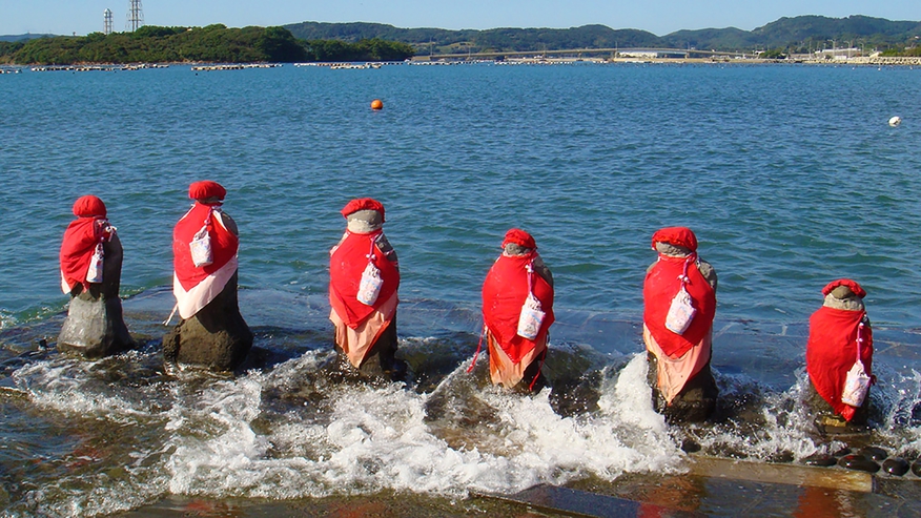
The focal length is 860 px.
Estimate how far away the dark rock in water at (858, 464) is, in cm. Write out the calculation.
Edges: (838, 460), (879, 466)
Real size ≈ 31.6 cm
Size in pixels = √((879 - 838)² + (466 - 460)²) = 41 px
Depth = focal length × real size / size in pixels = 860 × 31.6 / 41 = 662.8 cm
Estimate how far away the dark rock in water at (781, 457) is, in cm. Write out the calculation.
Edges: (765, 458), (794, 458)
Real size ≈ 22.4 cm
Size in pixels = 794 - 765 = 29 px
Depth = focal length × real size / size in pixels = 860 × 22.4 / 29 = 664.3 cm
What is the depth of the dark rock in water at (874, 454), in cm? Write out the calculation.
Edges: (860, 448), (886, 458)
Real size ≈ 21.7 cm
Size in pixels = √((886 - 860)² + (458 - 448)²) = 28 px
Depth = focal length × real size / size in pixels = 860 × 21.7 / 28 = 666.5 cm
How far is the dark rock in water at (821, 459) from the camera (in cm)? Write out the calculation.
Edges: (801, 460), (836, 461)
Real size ≈ 27.4 cm
Size in pixels = √((836 - 801)² + (461 - 460)²) = 35 px
Depth = focal length × real size / size in pixels = 860 × 27.4 / 35 = 673.3 cm
